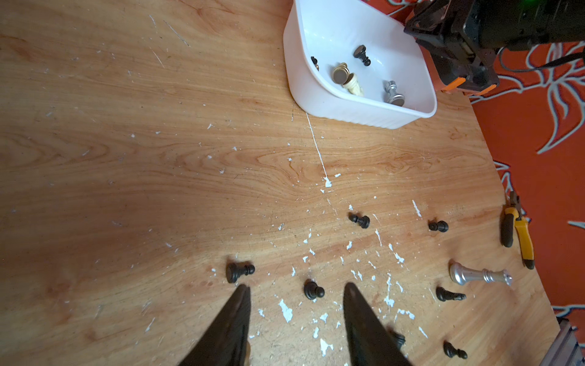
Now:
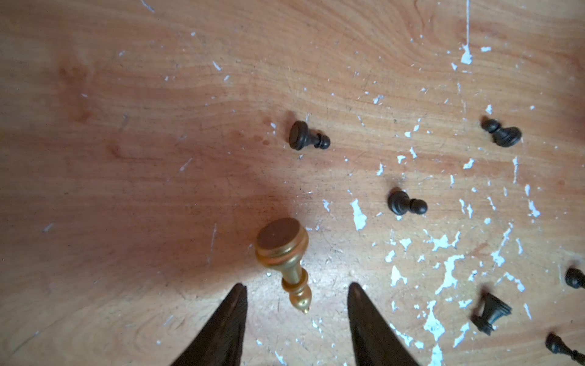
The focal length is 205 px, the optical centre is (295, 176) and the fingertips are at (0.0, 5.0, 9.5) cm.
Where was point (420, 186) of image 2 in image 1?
[323, 272]
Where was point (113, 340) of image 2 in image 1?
out of view
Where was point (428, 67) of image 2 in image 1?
[307, 197]
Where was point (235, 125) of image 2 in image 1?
[186, 280]
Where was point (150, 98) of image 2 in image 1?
[120, 285]
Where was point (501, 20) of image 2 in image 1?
[341, 158]
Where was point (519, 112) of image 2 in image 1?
[368, 202]
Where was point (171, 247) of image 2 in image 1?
out of view
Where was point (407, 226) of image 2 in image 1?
[322, 304]
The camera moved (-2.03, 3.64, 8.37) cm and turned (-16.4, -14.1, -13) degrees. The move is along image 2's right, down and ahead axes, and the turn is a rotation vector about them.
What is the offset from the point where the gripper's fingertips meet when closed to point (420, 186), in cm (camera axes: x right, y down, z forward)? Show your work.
In image 1: (323, 272)
Lens distortion: small
Without the rotation = (323, 272) rotated by (16.4, 14.1, 13) degrees = (356, 220)
Shift in x = 356 − 420 = -64 px
Pixels from centre = 356 − 295 = 61 px
Depth = (focal length × move right − pixels from centre × move ahead) ÷ shift = (205 × (-2.03) − 61 × 8.37) ÷ (-64) = (-416.15 − 510.57) ÷ (-64) = -926.72 ÷ (-64) = 14.5 cm
Right of the camera = (x − centre x) × depth ÷ focal length = (420 − 295) × 14.5 ÷ 205 = 8.8 cm
Down from the camera = (y − centre y) × depth ÷ focal length = (186 − 176) × 14.5 ÷ 205 = 0.7 cm
From the fingertips = (right, down, depth) − fingertips = (8.8, 0.7, 14.5) − (0.0, 5.0, 9.5) = (8.8, -4.3, 5.0) cm
Is that point where the fingertips would close? no
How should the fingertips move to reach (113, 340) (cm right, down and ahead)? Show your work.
In image 1: out of view, so can't triangulate
Estimated depth ≈ 10.7 cm
Right of the camera ≈ -9.5 cm
Down from the camera ≈ 8.0 cm
From the fingertips = (right, down, depth) − fingertips = (-9.5, 8.0, 10.7) − (0.0, 5.0, 9.5) = (-9.5, 3.0, 1.2) cm
Is that point where the fingertips would close? no
